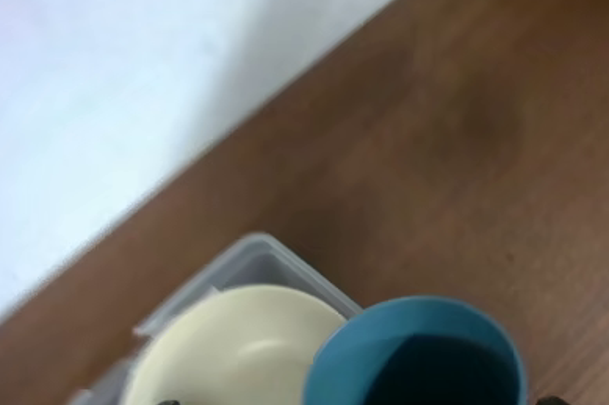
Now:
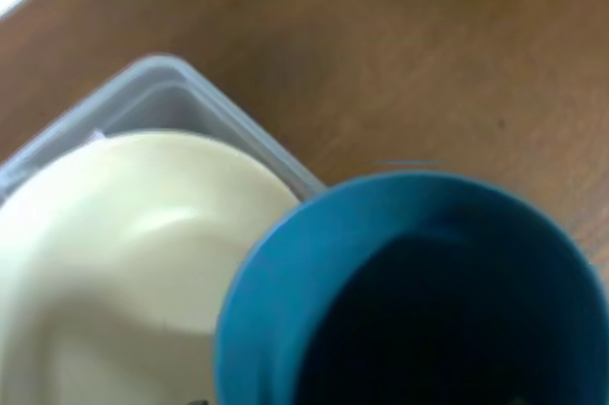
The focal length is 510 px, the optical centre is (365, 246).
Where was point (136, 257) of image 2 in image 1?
[235, 377]
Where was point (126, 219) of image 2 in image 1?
[229, 349]
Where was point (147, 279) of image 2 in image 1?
[243, 394]
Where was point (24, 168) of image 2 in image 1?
[167, 316]
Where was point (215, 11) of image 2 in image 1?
[288, 191]
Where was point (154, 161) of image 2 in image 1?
[251, 306]
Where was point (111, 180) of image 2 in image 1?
[222, 321]
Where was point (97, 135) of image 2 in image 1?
[214, 291]
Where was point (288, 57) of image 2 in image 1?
[342, 219]
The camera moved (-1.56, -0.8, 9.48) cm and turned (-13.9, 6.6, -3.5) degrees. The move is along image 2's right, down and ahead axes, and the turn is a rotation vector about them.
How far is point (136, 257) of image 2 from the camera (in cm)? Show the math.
In image 1: (235, 377)
Lens distortion: small
Without the rotation = (235, 377) rotated by (13.9, -6.6, 3.5) degrees = (171, 243)
Parallax in x = 171 - 136 = 35 px
Pixels from centre = 171 - 365 = -194 px
Depth = (focal length * move right - pixels from centre * move ahead) / parallax = (510 * (-1.56) - (-194) * 9.48) / 35 = (-795.6 - (-1839.12)) / 35 = 1043.52 / 35 = 29.8 cm
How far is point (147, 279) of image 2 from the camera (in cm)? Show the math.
In image 1: (243, 394)
Lens distortion: small
Without the rotation = (243, 394) rotated by (13.9, -6.6, 3.5) degrees = (179, 260)
Parallax in x = 179 - 147 = 32 px
Pixels from centre = 179 - 365 = -186 px
Depth = (focal length * move right - pixels from centre * move ahead) / parallax = (510 * (-1.56) - (-186) * 9.48) / 32 = (-795.6 - (-1763.28)) / 32 = 967.68 / 32 = 30.2 cm
